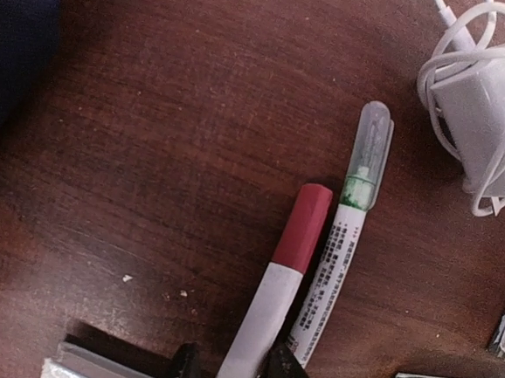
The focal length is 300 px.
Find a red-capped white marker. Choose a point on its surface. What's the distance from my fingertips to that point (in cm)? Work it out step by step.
Where the fingertips would meet: pixel (234, 356), depth ≈ 9.2 cm
Red-capped white marker: pixel (282, 261), depth ≈ 9.3 cm
Forward = object depth − fingertip depth = 9.3 − 9.2 = 0.1 cm
Right of the fingertips ≈ 1.5 cm
Down from the fingertips ≈ -3.4 cm
Total distance = √(forward² + right² + down²) = √(0.1² + 1.5² + (-3.4)²) = 3.7 cm
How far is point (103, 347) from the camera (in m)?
0.100
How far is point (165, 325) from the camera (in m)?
0.102
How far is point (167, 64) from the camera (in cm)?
10.0
